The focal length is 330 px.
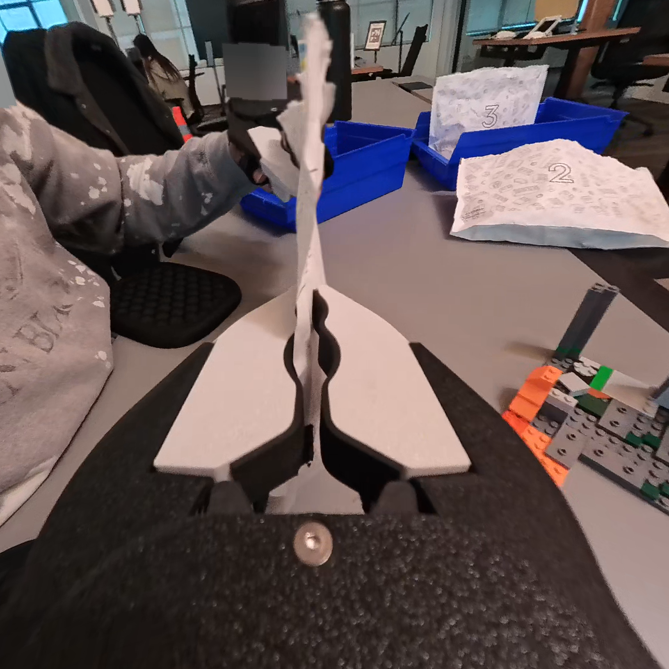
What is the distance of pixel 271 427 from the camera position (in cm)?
7.2

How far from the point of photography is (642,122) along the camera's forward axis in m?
3.189

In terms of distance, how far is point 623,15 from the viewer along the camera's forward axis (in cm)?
288.2

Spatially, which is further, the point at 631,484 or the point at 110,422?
the point at 110,422

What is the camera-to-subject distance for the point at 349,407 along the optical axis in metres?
0.078

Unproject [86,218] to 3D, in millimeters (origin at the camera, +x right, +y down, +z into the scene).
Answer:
(-300, -141, 367)

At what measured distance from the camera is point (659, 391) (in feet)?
0.867

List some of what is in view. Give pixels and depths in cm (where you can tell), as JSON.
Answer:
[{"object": "paper bag", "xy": [486, 105], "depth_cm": 64.4}, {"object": "black bottle", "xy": [335, 45]}]

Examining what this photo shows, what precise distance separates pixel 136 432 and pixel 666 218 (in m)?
0.602

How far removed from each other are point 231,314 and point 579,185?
18.78 inches

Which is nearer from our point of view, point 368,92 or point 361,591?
point 361,591

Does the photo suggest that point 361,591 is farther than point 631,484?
No

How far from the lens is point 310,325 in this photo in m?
0.117

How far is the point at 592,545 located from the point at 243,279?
403mm

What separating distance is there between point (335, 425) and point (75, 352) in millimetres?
314

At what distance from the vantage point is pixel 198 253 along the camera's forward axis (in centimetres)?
49.3

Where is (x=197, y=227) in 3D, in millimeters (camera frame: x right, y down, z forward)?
(-188, -147, 427)

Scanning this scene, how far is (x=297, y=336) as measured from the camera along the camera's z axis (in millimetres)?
99
